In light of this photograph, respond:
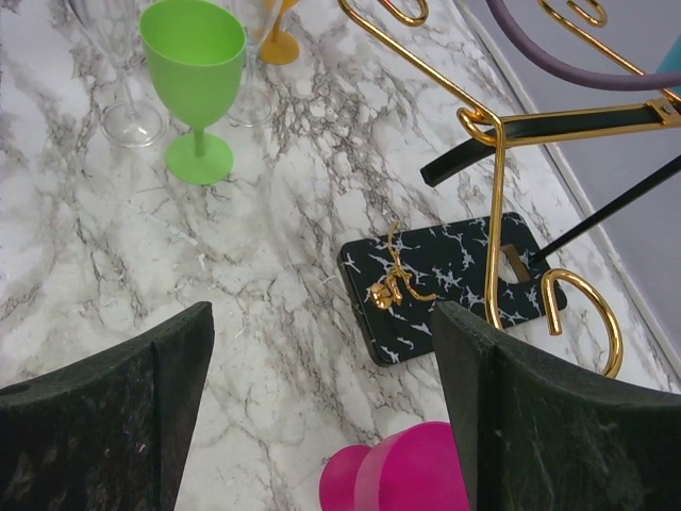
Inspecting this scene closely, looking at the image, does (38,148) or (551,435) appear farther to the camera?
(38,148)

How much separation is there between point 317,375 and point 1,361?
0.271 metres

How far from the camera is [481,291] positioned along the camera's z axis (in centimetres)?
48.1

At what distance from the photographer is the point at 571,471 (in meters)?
0.065

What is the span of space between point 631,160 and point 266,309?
0.534 meters

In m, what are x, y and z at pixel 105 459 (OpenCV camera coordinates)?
(-0.045, 0.038, 0.078)

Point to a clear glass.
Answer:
(119, 106)

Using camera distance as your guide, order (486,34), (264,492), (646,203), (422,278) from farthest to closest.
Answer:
(486,34) > (646,203) > (422,278) > (264,492)

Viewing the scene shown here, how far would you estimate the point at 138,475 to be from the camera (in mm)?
91

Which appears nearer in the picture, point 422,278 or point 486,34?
point 422,278

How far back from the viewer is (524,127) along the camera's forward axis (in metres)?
0.216

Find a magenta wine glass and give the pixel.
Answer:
[415,477]

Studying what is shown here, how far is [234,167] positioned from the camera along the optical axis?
491 millimetres

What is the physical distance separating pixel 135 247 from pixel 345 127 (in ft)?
1.005

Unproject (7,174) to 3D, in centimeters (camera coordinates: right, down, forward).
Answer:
(-33.8, -8.4, 41.8)

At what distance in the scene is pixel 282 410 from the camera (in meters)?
0.388

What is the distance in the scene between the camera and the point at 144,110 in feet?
1.618

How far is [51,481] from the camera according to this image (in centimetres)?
6.5

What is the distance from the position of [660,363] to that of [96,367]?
2.122 feet
